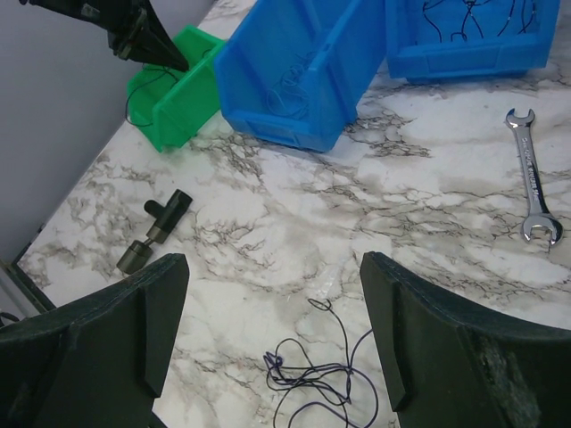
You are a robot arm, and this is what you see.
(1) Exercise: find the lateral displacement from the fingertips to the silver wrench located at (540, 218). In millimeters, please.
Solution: 227 mm right.
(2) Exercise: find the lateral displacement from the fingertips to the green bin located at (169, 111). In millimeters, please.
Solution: 160 mm left.
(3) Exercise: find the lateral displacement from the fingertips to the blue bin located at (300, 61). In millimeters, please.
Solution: 28 mm right.
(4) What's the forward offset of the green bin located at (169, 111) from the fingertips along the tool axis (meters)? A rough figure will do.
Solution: 0.36 m.
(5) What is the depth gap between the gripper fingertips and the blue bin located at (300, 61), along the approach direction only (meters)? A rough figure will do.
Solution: 0.43 m.
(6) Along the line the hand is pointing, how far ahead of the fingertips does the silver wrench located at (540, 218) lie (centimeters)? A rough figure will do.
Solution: 11 cm.
